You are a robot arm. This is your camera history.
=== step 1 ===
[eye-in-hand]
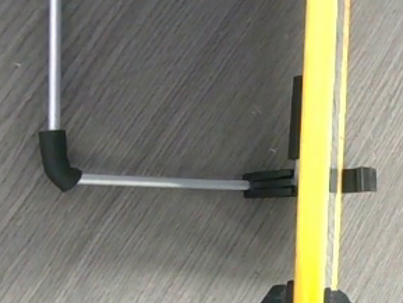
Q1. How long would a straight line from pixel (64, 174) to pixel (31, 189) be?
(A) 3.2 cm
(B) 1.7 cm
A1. (B)

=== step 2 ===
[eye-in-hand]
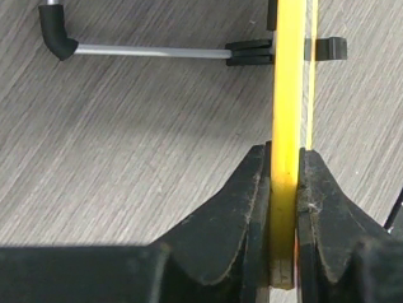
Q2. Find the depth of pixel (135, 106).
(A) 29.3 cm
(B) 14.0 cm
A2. (A)

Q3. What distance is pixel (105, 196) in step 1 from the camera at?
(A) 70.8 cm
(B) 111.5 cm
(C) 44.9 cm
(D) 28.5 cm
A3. (D)

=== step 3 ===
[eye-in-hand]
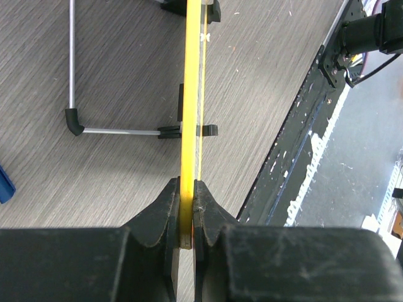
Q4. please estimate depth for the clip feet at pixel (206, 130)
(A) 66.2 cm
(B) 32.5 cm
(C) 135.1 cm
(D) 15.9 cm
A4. (B)

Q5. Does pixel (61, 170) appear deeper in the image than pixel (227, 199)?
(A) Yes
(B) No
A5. (B)

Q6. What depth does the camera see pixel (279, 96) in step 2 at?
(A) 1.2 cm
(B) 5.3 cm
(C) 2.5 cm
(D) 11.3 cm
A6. (D)

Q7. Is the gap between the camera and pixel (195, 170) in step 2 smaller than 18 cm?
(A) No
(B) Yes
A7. (A)

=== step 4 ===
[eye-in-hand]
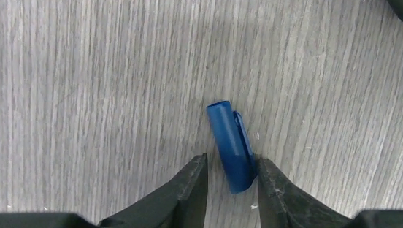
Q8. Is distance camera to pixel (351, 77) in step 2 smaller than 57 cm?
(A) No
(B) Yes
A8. (B)

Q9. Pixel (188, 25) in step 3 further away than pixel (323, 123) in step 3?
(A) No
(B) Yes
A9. (A)

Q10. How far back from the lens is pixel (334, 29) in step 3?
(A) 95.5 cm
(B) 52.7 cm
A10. (B)

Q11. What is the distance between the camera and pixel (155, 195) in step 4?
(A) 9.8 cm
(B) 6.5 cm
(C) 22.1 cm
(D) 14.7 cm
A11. (A)

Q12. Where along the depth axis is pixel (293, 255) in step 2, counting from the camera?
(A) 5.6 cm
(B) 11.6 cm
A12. (B)

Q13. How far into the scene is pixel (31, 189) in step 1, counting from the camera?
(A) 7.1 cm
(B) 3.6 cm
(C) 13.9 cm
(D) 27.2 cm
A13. (D)

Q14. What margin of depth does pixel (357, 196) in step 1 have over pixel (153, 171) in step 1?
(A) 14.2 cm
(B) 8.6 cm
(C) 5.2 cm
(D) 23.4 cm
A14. (C)

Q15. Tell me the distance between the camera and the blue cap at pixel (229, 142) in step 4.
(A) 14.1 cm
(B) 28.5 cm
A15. (A)

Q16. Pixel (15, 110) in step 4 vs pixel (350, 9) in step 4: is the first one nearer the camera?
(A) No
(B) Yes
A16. (A)

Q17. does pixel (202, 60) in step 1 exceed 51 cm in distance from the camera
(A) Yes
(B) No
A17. (B)

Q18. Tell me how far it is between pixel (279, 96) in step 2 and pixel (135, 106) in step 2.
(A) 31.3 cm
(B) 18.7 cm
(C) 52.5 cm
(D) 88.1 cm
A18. (B)

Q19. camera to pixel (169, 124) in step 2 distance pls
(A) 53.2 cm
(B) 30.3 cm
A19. (B)

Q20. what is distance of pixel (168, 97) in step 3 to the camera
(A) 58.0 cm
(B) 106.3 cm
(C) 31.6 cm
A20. (C)

